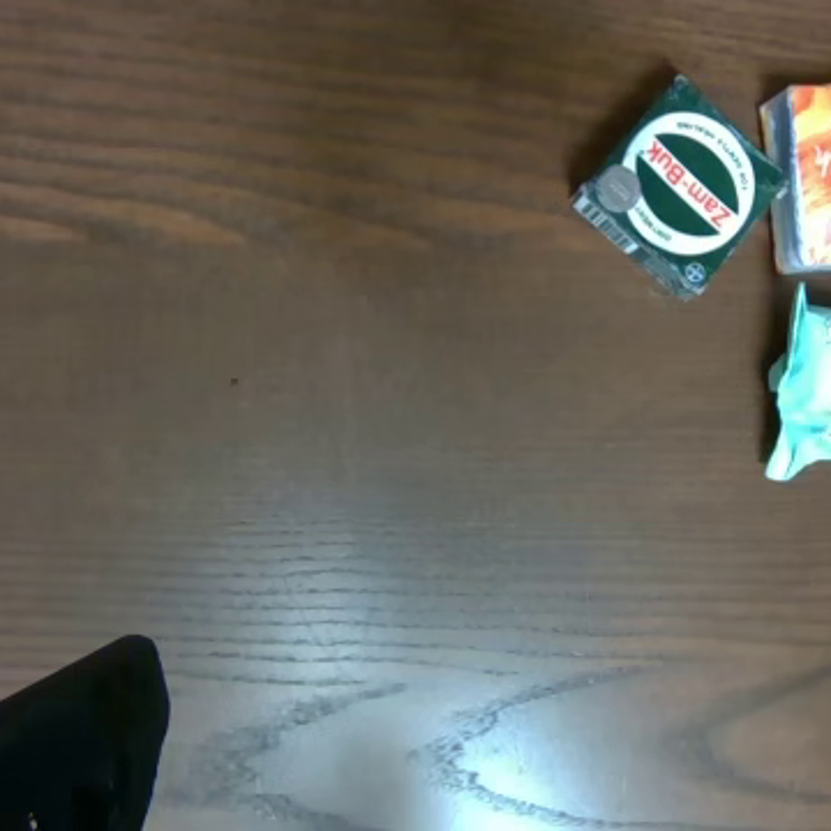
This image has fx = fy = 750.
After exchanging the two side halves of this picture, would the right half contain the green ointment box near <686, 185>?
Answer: No
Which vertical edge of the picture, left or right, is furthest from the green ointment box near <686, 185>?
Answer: Left
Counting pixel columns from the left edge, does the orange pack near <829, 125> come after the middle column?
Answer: Yes
